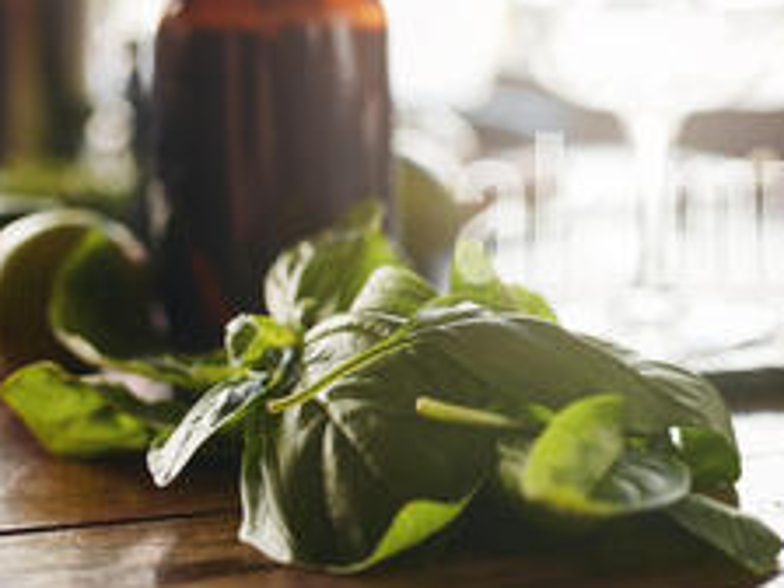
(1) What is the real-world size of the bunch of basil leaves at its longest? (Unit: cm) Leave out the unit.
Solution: 16.8
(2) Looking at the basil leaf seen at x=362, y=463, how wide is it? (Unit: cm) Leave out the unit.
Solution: 5.1
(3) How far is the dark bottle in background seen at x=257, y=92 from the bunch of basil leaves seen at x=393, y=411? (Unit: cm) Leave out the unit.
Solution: 23.9
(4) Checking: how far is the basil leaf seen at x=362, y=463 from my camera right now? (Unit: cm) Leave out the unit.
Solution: 44.8
